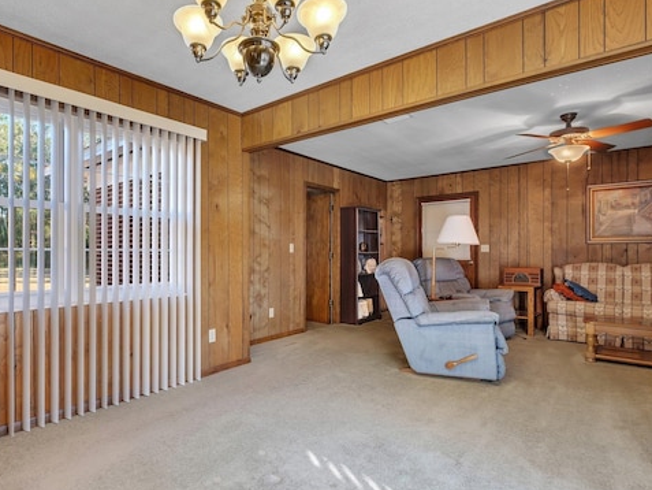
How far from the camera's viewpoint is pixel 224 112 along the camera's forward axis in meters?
3.58

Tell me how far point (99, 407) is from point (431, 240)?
566cm

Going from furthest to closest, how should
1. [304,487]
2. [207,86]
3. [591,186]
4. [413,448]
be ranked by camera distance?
[591,186], [207,86], [413,448], [304,487]

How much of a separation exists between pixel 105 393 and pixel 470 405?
2.59m

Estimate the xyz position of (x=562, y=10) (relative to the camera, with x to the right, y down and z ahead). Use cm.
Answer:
(121, -121, 224)

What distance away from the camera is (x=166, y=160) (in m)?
3.01

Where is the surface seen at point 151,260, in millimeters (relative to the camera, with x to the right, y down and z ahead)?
(-1355, 123, 2889)

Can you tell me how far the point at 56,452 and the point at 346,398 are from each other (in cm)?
187

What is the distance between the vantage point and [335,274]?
19.7 ft

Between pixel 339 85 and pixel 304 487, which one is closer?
pixel 304 487

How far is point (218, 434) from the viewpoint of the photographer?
223cm

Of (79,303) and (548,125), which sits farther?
(548,125)

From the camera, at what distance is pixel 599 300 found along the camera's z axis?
5098 millimetres

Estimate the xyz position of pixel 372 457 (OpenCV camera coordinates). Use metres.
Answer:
(0.24, 1.13, 2.06)

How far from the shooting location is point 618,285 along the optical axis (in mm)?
5110

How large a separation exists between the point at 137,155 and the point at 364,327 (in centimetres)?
391

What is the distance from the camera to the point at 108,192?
267 centimetres

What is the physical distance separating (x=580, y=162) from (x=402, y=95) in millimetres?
4210

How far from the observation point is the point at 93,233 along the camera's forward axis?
2.54 m

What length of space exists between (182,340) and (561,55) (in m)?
3.10

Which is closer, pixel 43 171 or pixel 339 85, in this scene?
pixel 43 171

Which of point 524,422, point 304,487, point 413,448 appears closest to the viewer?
point 304,487

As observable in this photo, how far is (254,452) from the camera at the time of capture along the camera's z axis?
80.8 inches
